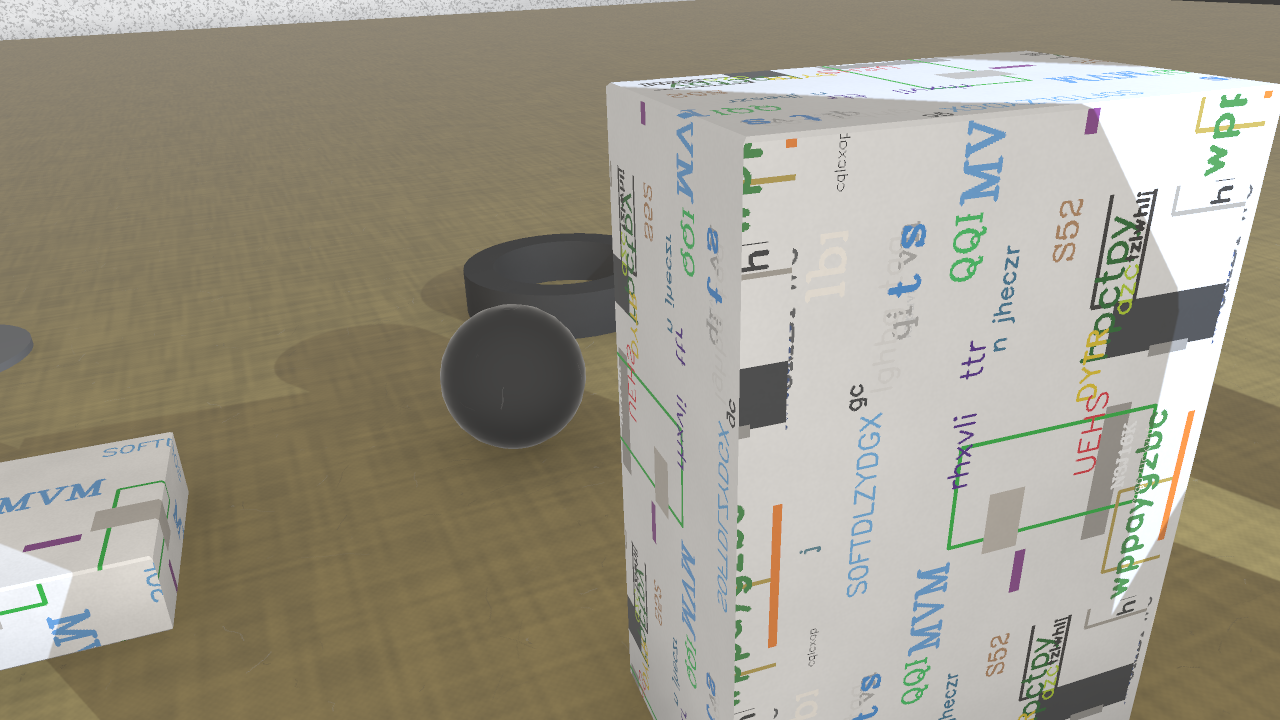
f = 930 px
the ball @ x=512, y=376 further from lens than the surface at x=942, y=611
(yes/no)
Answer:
Yes.
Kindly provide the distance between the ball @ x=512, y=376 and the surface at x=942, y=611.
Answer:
Just about 19.1 cm.
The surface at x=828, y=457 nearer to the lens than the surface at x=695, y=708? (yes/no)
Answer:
Yes.
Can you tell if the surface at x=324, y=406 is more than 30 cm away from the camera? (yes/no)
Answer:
Yes.
